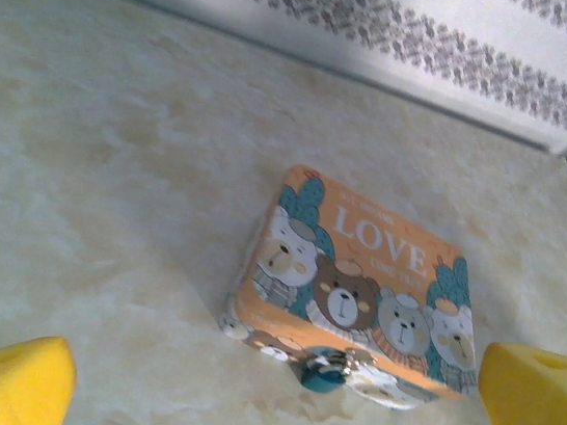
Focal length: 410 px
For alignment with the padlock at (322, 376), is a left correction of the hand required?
No
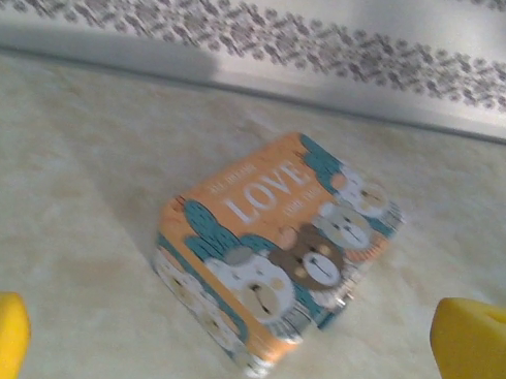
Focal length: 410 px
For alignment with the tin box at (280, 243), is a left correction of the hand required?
No
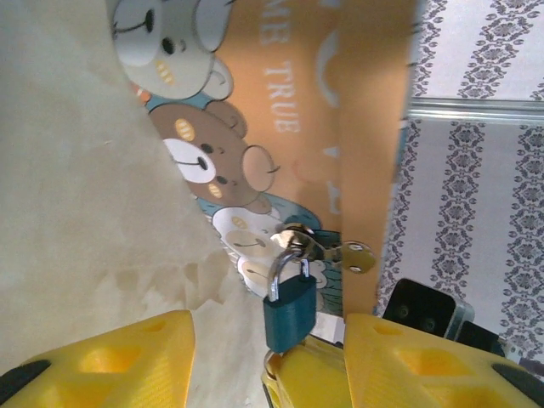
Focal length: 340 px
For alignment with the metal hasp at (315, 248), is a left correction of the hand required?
No
